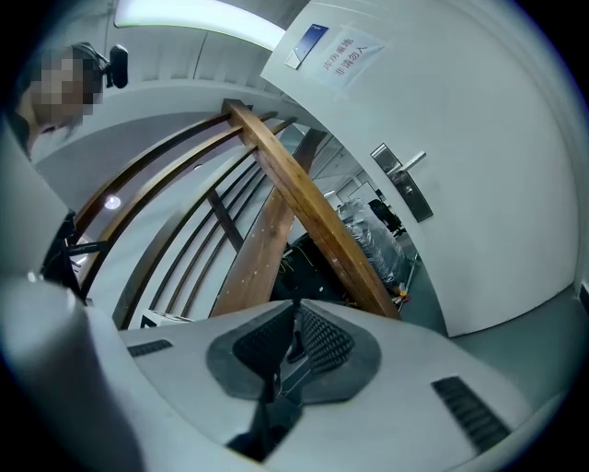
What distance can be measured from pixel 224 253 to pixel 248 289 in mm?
1512

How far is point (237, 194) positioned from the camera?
2.226 meters

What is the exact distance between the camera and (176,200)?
1.862 meters

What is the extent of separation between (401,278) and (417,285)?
0.598ft

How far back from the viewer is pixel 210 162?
2476mm

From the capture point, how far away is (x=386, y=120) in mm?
380

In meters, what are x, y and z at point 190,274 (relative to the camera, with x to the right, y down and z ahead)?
(-1.321, 0.496, 1.471)

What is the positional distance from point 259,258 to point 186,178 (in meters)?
2.718

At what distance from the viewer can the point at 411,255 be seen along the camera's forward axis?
58.18 inches

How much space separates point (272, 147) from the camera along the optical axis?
2.577 ft

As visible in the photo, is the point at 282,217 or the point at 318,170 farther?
the point at 318,170

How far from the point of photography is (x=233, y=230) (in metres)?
1.913

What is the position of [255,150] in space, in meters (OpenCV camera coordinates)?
(-0.273, -0.565, 0.833)

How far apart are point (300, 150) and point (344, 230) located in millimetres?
1001

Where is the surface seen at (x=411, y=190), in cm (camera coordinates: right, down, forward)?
(44.6, -17.1, 43.1)

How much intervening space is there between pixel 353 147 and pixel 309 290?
111.9 centimetres

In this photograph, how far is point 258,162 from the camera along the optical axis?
86.7 cm

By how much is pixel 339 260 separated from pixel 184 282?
1.791 meters

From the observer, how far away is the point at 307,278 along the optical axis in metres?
1.209

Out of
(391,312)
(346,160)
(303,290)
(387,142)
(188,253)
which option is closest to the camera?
(387,142)

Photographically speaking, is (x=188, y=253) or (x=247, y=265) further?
(x=188, y=253)

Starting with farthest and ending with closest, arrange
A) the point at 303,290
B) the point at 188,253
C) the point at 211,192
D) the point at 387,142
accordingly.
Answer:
the point at 188,253
the point at 303,290
the point at 211,192
the point at 387,142

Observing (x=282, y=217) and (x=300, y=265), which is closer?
(x=282, y=217)
